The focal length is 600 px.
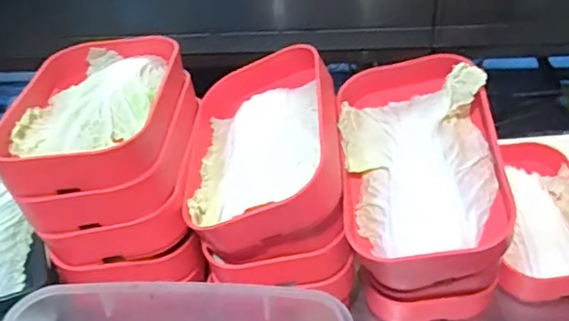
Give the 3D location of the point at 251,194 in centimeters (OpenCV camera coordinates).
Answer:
(-2.5, 2.6, 45.7)

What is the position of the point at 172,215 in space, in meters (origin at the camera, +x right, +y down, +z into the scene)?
(-0.086, 0.042, 0.455)

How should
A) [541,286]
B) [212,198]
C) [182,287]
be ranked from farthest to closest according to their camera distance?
[541,286] > [212,198] > [182,287]

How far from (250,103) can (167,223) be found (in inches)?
5.50

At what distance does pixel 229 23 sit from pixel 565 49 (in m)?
1.279

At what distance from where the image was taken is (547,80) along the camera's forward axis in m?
1.565

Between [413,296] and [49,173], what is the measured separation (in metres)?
0.313

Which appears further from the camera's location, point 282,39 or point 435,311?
point 282,39

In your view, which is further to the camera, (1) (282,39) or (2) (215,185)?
(1) (282,39)

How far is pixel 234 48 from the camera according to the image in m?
1.443

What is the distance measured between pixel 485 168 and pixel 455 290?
11.6 centimetres

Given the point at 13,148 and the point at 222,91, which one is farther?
the point at 222,91

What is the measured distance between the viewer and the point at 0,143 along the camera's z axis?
44.5 cm

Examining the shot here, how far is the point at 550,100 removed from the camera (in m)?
1.514

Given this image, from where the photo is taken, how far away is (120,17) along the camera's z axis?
7.428 feet

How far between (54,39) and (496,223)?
2.088 meters

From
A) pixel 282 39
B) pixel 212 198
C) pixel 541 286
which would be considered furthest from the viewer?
pixel 282 39

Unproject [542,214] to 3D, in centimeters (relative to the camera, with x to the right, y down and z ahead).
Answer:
(25.2, 5.2, 58.2)

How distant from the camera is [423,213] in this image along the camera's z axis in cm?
44.6

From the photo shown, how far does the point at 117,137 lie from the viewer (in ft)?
1.479

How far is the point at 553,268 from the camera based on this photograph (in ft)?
1.784

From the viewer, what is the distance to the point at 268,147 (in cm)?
49.2

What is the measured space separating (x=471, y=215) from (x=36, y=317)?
0.332 m
